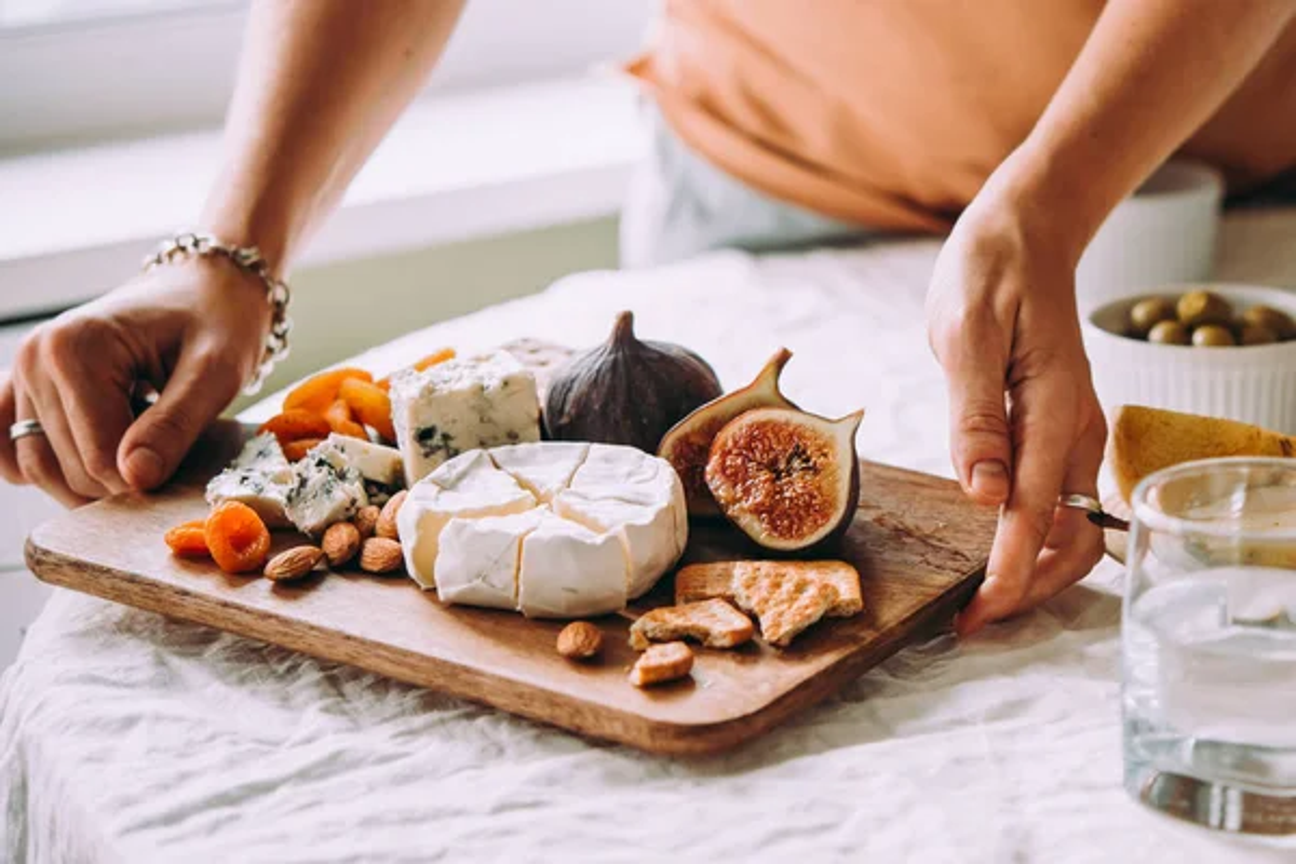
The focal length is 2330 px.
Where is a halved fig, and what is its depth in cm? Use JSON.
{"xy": [709, 424], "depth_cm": 75.0}
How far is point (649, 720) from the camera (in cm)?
62.6
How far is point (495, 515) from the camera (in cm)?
69.4
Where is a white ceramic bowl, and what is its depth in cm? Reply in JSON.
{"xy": [1154, 236], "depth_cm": 95.8}
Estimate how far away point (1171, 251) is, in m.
0.964
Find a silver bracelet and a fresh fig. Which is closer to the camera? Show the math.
Silver bracelet: pixel (247, 266), depth ≈ 86.8 cm
Fresh fig: pixel (627, 392), depth ≈ 76.2 cm
Comparison: 76.2 < 86.8
Answer: fresh fig
